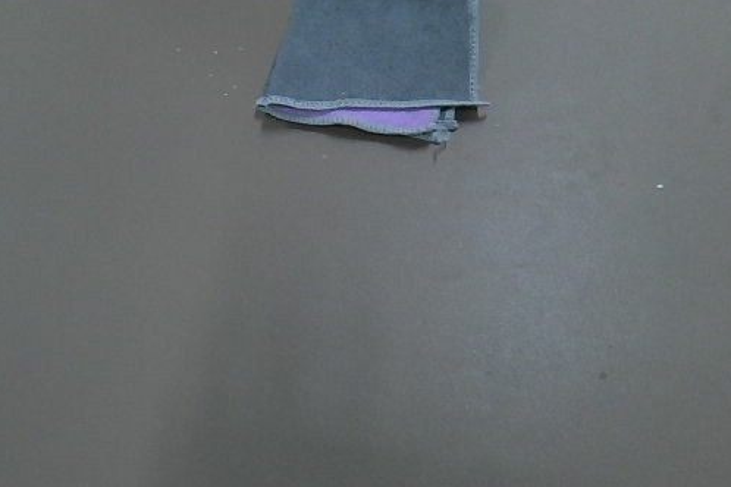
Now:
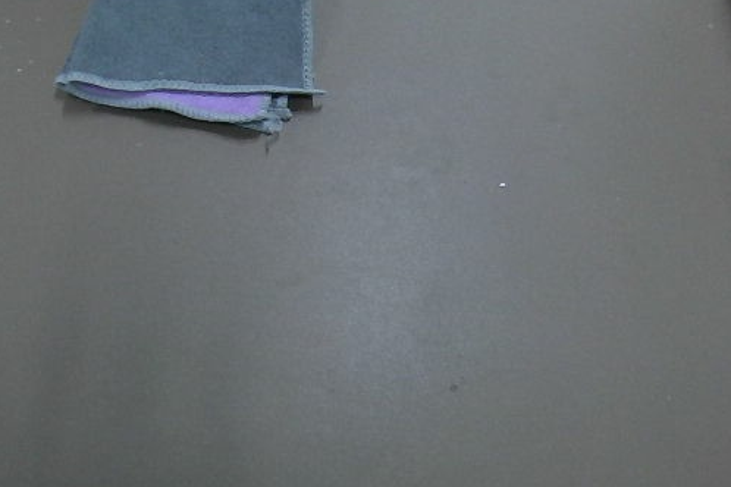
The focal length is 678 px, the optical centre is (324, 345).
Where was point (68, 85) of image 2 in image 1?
[266, 107]
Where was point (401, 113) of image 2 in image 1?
[561, 120]
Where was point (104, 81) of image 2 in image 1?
[297, 102]
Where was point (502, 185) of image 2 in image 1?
[660, 186]
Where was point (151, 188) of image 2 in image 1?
[335, 194]
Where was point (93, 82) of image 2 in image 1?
[287, 104]
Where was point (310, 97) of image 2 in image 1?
[475, 108]
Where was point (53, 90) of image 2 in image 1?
[254, 110]
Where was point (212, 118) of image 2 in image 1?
[387, 131]
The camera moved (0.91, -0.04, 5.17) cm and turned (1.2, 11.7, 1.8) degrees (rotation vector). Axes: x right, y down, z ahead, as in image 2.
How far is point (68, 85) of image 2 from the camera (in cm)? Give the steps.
Same point in image 1: (266, 107)
Lens distortion: small
Without the rotation = (266, 107) rotated by (-1.2, -11.7, -1.8) degrees = (115, 118)
Disparity in x = 115 - 68 = 47 px
Pixels from centre = 115 - 324 = -209 px
Depth = (focal length · move right - pixels from centre · move ahead) / disparity = (678 · 0.91 - (-209) · 5.17) / 47 = (616.98 - (-1080.53)) / 47 = 1697.51 / 47 = 36.1 cm
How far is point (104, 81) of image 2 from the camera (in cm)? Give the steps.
Same point in image 1: (297, 102)
Lens distortion: small
Without the rotation = (297, 102) rotated by (-1.2, -11.7, -1.8) degrees = (148, 114)
Disparity in x = 148 - 104 = 44 px
Pixels from centre = 148 - 324 = -176 px
Depth = (focal length · move right - pixels from centre · move ahead) / disparity = (678 · 0.91 - (-176) · 5.17) / 44 = (616.98 - (-909.92)) / 44 = 1526.9 / 44 = 34.7 cm
